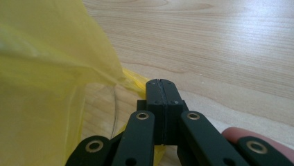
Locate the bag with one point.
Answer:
(44, 69)

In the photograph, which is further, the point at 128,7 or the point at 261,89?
the point at 128,7

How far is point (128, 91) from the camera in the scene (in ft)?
0.35

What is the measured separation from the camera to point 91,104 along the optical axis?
0.11 meters

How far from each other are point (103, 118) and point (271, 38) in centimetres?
15.5

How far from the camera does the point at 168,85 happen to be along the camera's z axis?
0.309ft

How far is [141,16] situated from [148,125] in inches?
5.76

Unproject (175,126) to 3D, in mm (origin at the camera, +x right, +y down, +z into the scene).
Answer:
(14, 22, 76)

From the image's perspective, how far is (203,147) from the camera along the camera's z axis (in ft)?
0.17

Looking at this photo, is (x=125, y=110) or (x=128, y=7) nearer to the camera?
(x=125, y=110)

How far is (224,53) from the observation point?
0.417 feet

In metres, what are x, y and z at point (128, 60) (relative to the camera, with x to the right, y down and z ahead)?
(-0.017, -0.022, 0.143)

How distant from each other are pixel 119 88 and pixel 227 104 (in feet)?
0.25

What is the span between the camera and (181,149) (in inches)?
2.86

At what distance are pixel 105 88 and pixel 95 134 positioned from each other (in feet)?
0.11

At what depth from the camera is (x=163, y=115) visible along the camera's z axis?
7.6 centimetres

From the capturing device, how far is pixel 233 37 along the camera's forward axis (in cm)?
13.5

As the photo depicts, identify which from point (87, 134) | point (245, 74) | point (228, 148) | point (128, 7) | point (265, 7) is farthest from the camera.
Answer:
point (128, 7)
